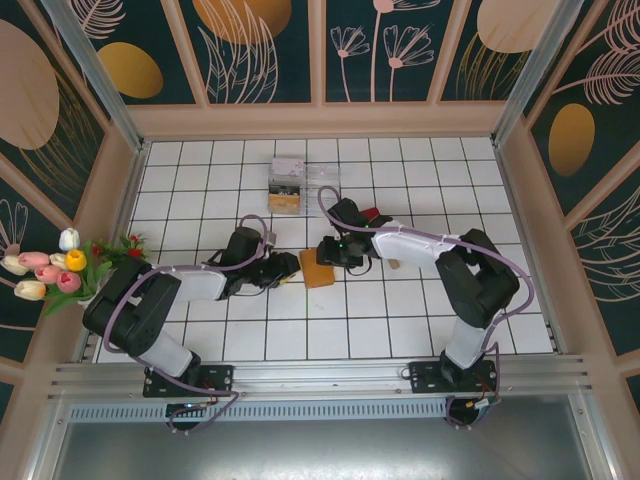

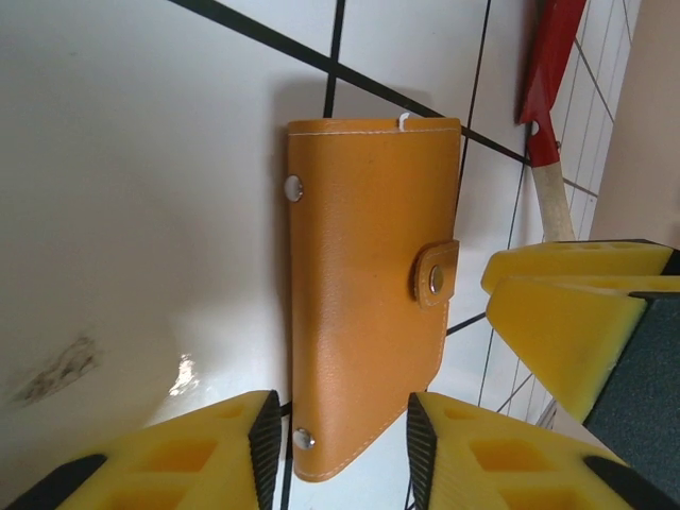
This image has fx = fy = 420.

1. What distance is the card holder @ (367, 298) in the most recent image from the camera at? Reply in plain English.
About 120 millimetres.
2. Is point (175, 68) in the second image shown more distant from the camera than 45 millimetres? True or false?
true
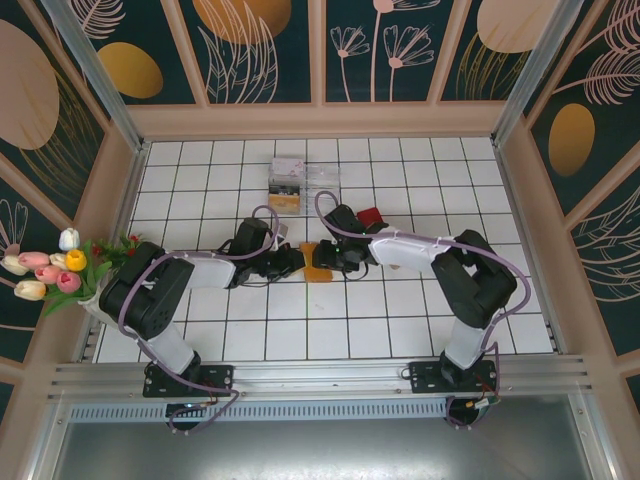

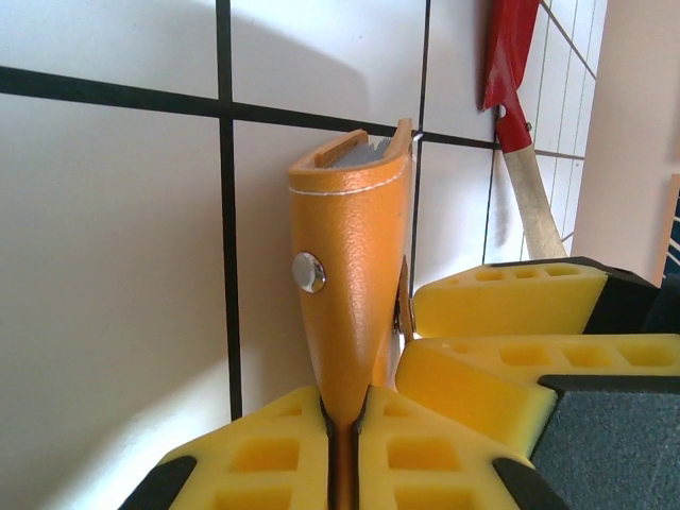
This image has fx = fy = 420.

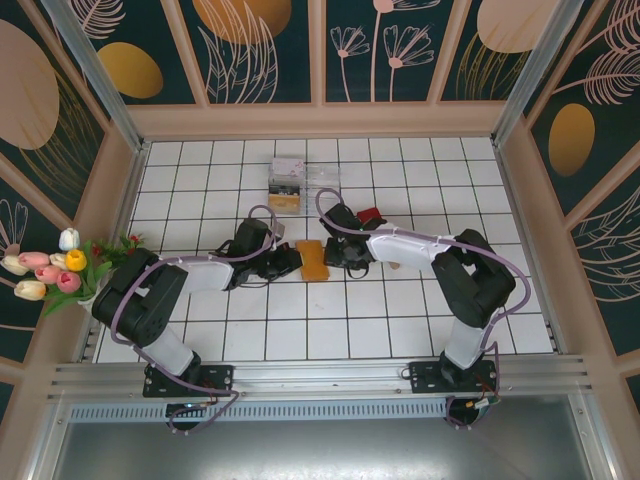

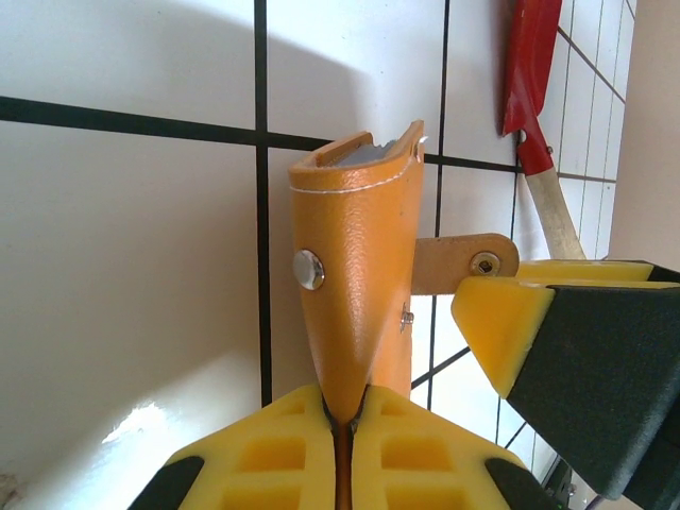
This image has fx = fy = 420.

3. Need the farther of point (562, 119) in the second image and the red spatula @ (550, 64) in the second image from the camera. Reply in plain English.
I'd go with point (562, 119) in the second image.
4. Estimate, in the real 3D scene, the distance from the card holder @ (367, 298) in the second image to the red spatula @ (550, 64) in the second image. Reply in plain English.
Just about 215 millimetres.
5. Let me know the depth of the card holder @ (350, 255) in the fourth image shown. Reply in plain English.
65 millimetres, roughly.
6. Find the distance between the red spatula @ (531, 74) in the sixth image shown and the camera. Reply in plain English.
Looks like 239 millimetres.
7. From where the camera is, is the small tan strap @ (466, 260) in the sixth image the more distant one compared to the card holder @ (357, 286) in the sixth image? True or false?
true
